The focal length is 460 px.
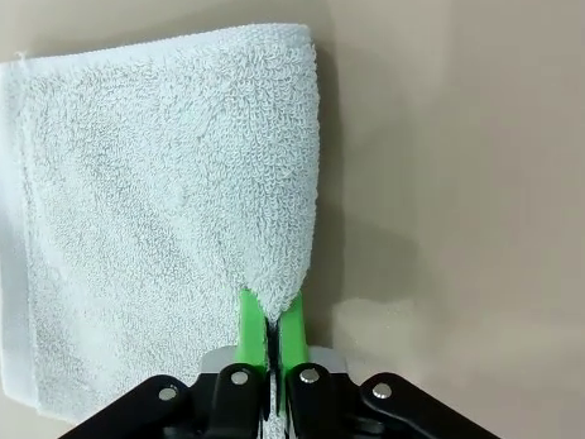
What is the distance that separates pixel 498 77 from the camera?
11.7 centimetres

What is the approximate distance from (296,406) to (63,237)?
0.435 feet

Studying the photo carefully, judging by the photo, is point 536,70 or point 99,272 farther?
point 99,272

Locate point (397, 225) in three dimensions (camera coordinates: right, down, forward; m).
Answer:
(0.033, 0.002, 0.143)

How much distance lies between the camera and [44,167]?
6.76 inches

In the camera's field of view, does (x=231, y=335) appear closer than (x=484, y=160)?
No

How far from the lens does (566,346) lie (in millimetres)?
129

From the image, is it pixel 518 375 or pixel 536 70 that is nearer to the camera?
pixel 536 70

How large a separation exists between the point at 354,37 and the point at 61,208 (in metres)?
0.13

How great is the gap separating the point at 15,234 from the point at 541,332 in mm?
221

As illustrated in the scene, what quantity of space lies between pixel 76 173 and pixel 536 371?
18.5cm

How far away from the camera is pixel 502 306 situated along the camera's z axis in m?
0.14

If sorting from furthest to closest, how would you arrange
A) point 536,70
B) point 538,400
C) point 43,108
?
point 43,108, point 538,400, point 536,70

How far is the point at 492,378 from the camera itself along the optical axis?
14.4 centimetres

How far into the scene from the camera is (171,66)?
13.7 cm

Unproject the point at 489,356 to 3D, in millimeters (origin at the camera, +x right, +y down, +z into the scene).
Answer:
(68, 47, 142)

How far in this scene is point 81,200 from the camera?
0.17 meters

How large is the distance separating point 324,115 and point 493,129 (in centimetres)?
5.2

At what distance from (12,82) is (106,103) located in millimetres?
63

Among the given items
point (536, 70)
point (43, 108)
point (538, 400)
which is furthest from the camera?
point (43, 108)

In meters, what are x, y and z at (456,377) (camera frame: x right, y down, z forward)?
(0.059, 0.056, 0.150)

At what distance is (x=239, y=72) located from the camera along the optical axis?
12.8 centimetres

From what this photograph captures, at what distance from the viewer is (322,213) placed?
0.500 ft
